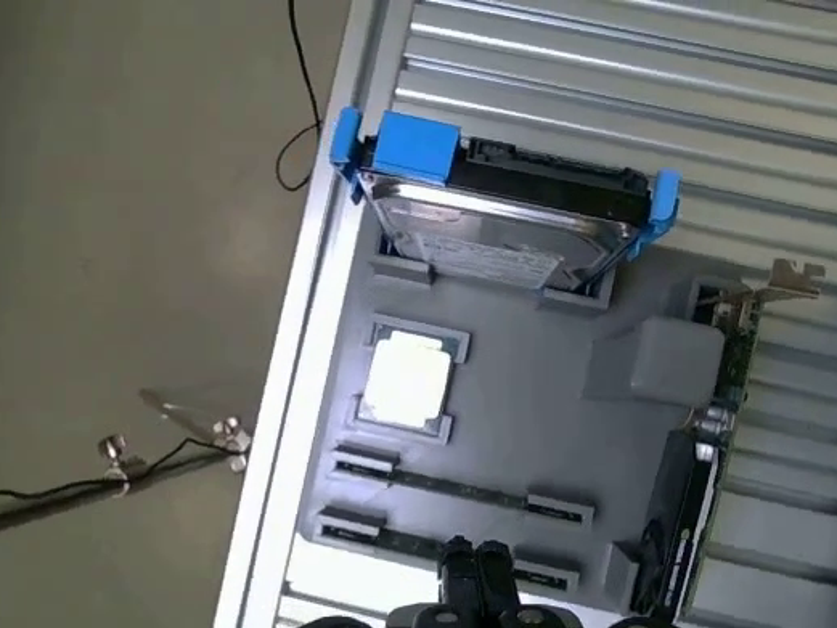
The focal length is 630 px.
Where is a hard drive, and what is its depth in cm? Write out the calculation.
Location: (484, 209)
Edge pixels: (346, 178), (648, 242)
Size in pixels = sqrt((648 - 346)**2 + (242 - 178)**2) = 309 px
Real size ~ 11.0 cm
Distance from the camera = focal length * real size / size in pixels = 630 * 11.0 / 309 = 22.4 cm
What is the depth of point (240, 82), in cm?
128.9
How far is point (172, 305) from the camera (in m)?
1.29
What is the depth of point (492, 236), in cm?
24.2
